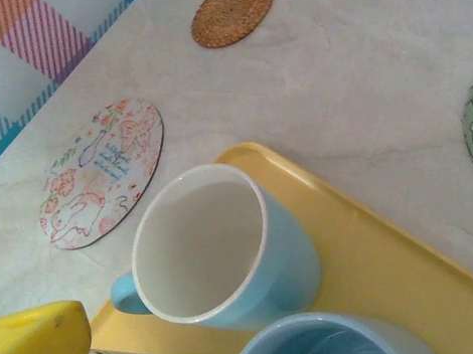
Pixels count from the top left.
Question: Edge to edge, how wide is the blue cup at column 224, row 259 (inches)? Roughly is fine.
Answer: Approximately 3 in.

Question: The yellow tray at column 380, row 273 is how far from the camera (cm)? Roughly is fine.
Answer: It's about 25 cm away.

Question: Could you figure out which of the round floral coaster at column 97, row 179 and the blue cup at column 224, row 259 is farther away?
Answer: The round floral coaster is further away.

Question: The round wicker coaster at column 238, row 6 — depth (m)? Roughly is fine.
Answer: Roughly 0.45 m from the viewpoint.

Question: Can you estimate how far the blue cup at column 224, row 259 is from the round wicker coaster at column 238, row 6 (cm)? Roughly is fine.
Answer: About 31 cm apart.

